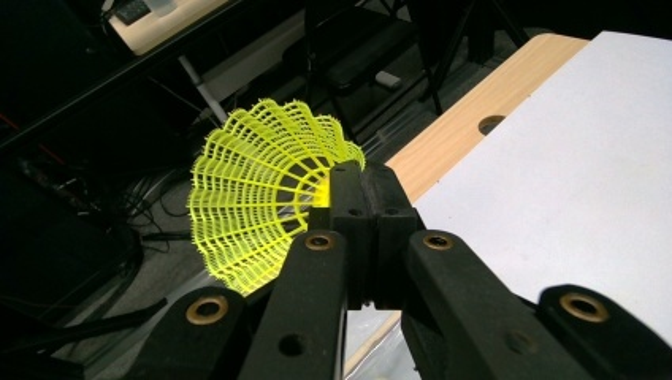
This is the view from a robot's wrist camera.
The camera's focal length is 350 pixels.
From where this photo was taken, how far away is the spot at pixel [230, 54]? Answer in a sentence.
The spot at pixel [230, 54] lies at roughly 1.54 m from the camera.

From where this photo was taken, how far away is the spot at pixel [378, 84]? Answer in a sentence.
The spot at pixel [378, 84] lies at roughly 1.71 m from the camera.

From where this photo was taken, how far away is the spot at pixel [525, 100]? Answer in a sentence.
The spot at pixel [525, 100] lies at roughly 0.51 m from the camera.

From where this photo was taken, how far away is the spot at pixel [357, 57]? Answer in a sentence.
The spot at pixel [357, 57] lies at roughly 1.15 m from the camera.

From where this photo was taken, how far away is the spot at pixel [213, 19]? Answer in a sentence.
The spot at pixel [213, 19] lies at roughly 0.85 m from the camera.

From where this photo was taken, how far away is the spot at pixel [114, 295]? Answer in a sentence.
The spot at pixel [114, 295] lies at roughly 1.38 m from the camera.

